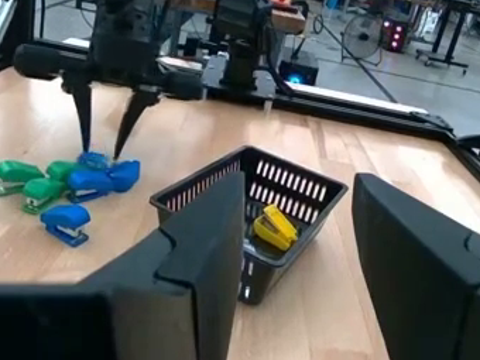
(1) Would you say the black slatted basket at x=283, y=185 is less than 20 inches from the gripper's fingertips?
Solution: Yes.
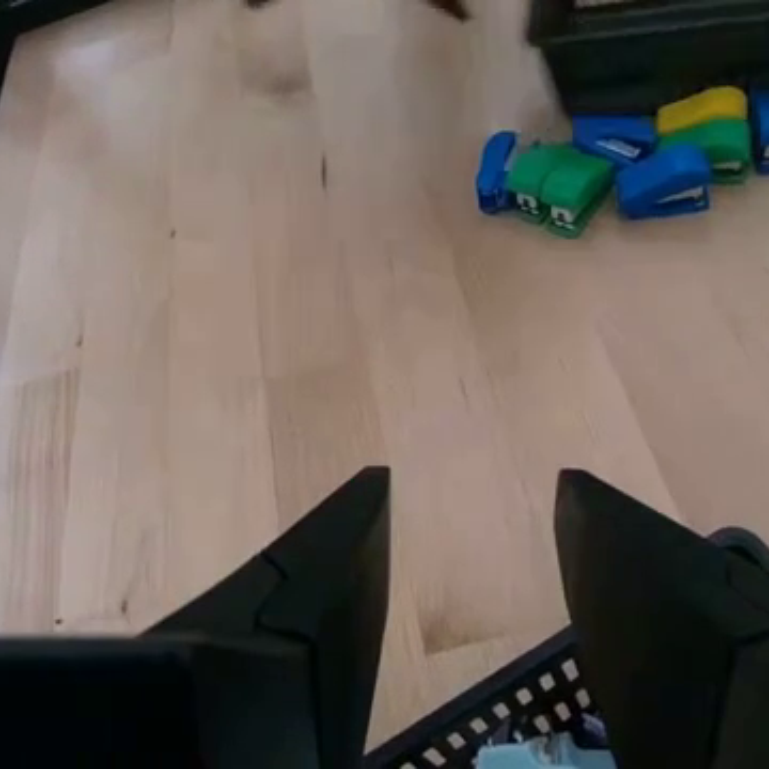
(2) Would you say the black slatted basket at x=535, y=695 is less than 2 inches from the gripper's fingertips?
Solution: No.
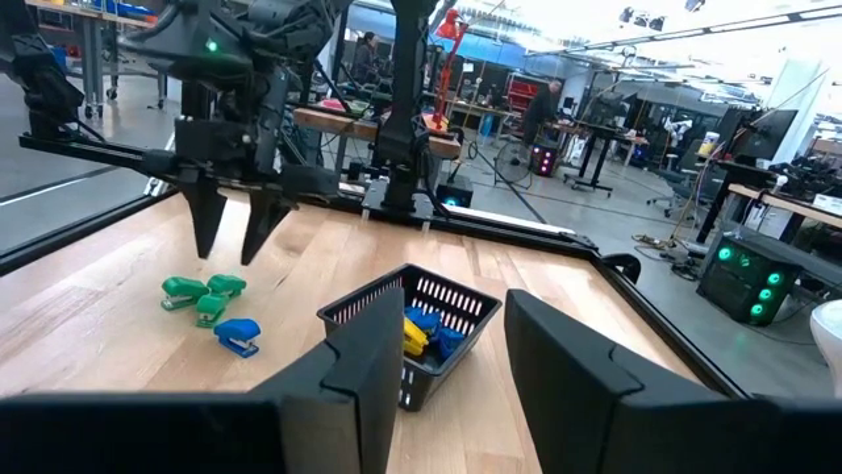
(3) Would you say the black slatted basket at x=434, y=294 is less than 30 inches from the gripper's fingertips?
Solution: Yes.
